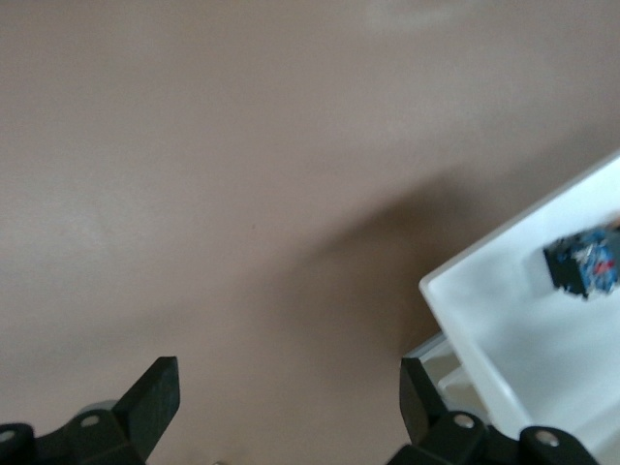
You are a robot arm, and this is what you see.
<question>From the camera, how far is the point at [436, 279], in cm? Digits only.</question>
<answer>27.6</answer>
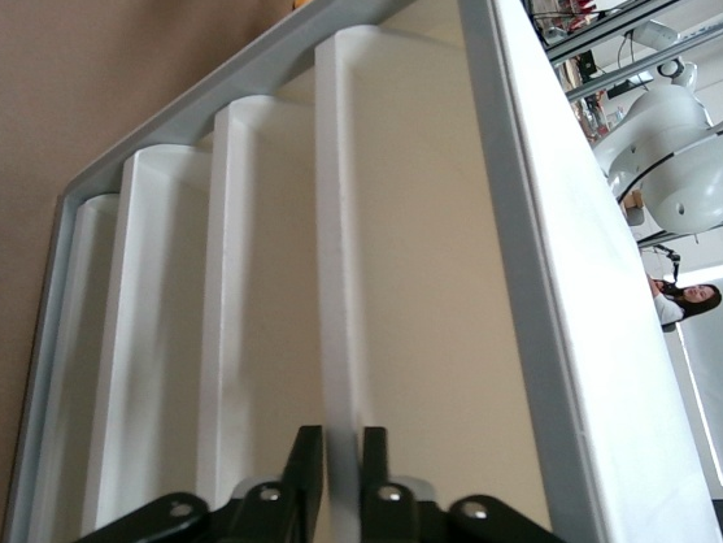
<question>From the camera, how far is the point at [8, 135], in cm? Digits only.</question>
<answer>30.9</answer>
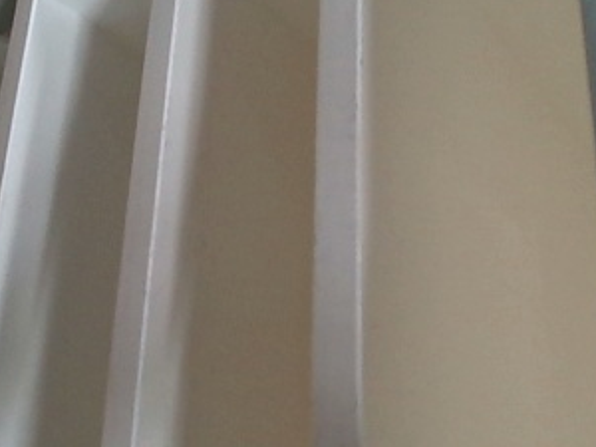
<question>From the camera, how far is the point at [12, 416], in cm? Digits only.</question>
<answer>23.7</answer>
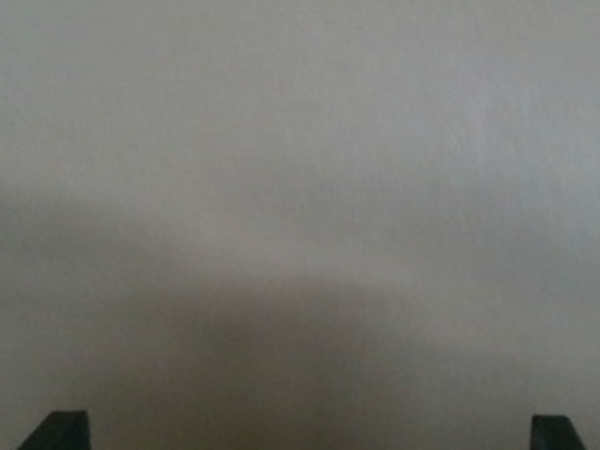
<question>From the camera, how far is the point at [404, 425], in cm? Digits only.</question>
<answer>35.0</answer>
